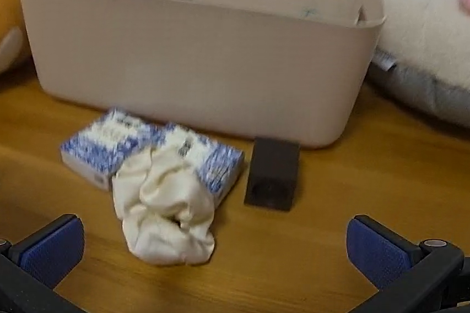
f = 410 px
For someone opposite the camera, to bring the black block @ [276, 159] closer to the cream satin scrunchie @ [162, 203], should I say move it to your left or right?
right
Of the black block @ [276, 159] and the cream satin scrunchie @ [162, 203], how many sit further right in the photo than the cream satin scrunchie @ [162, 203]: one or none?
one
